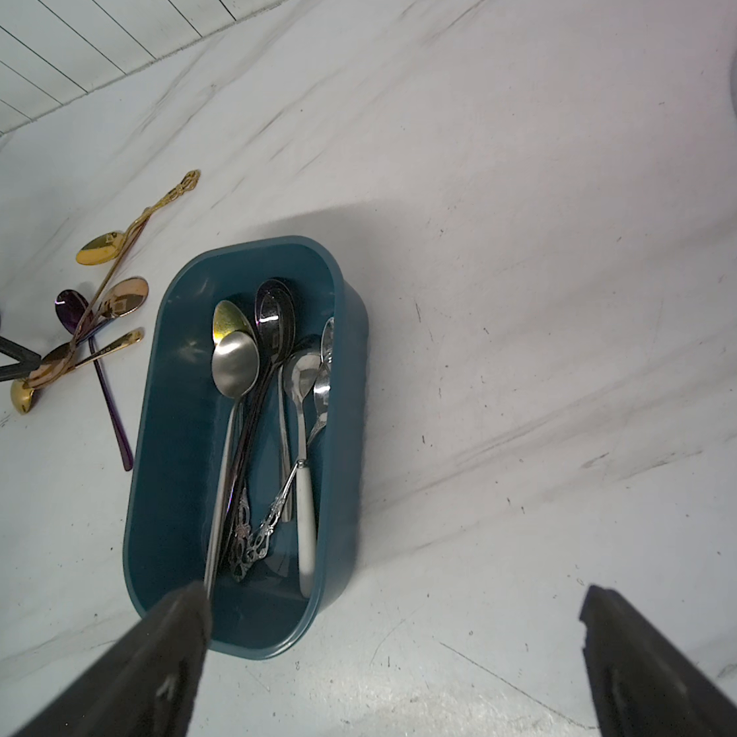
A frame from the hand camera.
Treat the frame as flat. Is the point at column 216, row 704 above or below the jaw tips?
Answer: below
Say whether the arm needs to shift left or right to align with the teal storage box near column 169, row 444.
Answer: left
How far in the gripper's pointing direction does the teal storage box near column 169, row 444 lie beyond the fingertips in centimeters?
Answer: 21cm
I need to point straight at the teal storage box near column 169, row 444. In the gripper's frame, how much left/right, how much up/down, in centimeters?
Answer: left 17cm, down 12cm
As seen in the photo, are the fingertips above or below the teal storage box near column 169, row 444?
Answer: below
